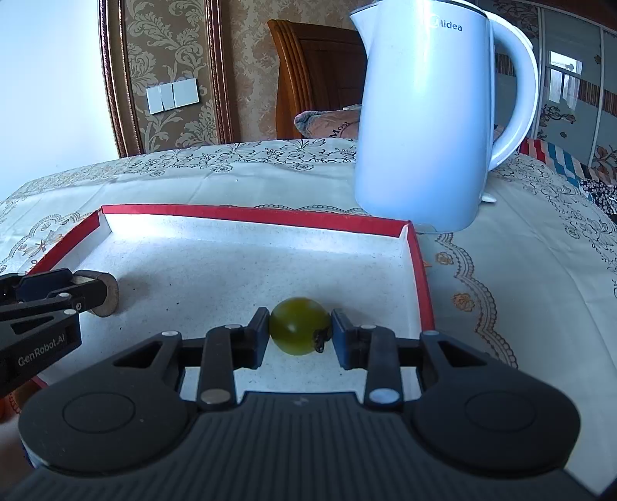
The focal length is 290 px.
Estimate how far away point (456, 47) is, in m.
0.173
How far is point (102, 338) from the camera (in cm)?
16.6
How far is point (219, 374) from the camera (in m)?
0.066
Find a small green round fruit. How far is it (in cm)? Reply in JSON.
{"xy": [297, 326], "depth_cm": 12.7}
